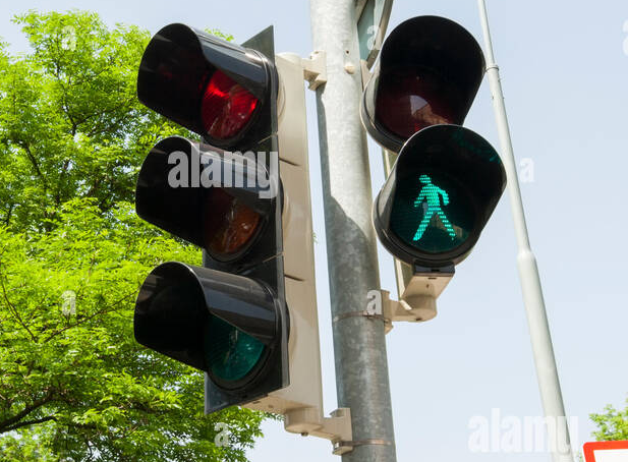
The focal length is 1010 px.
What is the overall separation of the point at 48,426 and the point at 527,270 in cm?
1181

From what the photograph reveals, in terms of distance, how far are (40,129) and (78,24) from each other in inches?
119

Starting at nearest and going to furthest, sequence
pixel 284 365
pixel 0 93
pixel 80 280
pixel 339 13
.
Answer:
pixel 284 365 → pixel 339 13 → pixel 80 280 → pixel 0 93

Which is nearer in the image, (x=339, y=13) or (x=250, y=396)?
(x=250, y=396)

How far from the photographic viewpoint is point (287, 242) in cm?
323

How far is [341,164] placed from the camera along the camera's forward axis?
3410 mm

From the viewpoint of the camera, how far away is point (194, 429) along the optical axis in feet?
62.1

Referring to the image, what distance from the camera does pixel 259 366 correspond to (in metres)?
3.02

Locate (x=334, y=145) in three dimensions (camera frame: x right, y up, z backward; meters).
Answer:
(0.07, 0.29, -3.47)

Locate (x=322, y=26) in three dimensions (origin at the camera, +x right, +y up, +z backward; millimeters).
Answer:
(28, 742, -3689)

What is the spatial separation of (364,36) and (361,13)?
0.11 metres

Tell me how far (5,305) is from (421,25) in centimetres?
1513

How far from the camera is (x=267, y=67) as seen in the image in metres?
3.38

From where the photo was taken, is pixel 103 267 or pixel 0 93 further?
pixel 0 93

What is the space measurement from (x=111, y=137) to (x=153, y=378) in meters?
7.46

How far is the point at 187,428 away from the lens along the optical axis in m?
18.6

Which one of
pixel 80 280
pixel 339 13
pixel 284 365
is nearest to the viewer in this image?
pixel 284 365

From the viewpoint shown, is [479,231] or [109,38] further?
[109,38]

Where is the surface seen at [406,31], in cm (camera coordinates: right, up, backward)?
(31, 67, -345)

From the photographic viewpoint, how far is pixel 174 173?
11.0 feet

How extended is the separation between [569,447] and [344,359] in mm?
6973

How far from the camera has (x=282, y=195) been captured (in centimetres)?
318

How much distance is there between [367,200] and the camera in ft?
11.0
